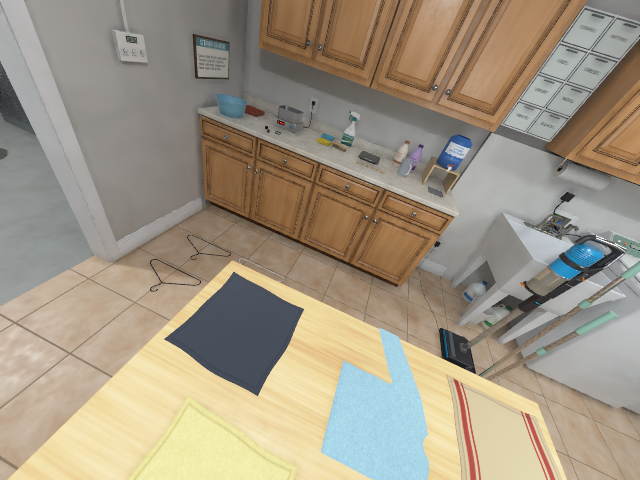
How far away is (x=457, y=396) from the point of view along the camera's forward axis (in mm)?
636

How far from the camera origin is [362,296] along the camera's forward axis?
1970 millimetres

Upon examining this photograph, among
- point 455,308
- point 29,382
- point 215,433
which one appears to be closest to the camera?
point 215,433

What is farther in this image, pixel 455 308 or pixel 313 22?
pixel 455 308

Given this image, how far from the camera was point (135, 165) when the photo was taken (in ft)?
4.878

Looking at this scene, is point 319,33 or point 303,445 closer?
point 303,445

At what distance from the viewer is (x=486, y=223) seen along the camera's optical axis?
205.0cm

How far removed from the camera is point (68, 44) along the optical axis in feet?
3.259

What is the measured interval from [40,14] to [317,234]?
1758 millimetres

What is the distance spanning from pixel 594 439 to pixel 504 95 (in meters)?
2.345

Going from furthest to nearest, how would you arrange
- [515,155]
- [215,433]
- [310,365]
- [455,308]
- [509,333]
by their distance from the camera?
[455,308] → [509,333] → [515,155] → [310,365] → [215,433]

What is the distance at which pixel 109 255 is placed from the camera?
1.558 meters

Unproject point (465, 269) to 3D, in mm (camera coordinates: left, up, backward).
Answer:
(-1414, -287, -2234)

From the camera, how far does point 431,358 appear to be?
27.81 inches

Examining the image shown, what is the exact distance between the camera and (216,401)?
490 mm

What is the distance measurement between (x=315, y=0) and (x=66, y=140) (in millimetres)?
1578

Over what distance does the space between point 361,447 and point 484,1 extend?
2.007 meters

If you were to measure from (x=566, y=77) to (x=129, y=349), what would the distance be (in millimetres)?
2975

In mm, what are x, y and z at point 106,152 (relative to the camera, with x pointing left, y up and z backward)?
(1208, 495, -1300)

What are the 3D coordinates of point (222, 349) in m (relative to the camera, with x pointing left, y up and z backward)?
(0.241, -0.271, -0.569)

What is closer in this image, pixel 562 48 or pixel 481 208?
pixel 562 48

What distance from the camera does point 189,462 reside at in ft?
1.351

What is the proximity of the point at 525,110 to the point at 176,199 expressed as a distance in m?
2.654
